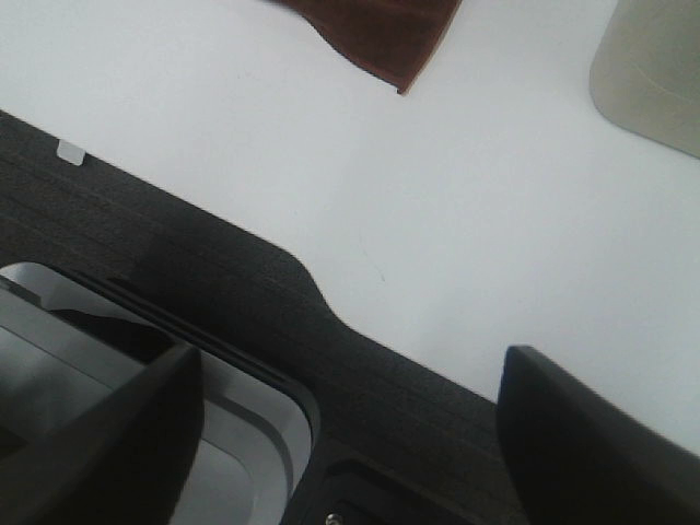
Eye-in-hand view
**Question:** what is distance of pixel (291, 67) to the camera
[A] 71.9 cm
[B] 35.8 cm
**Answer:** B

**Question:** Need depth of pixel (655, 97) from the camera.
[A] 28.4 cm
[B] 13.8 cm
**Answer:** A

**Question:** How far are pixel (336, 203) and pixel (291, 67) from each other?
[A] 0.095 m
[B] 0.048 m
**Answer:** A

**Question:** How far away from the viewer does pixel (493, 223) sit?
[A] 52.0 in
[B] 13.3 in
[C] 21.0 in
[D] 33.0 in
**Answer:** B

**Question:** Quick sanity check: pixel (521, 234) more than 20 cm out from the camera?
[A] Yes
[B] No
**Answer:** A

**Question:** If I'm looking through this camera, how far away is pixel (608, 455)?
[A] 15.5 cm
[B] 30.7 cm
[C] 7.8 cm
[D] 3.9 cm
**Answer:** C

